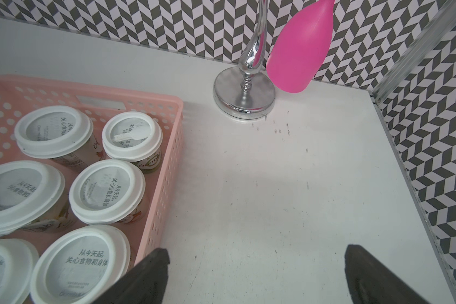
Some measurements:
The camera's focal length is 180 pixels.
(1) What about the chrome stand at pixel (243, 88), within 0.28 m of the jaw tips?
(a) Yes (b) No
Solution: b
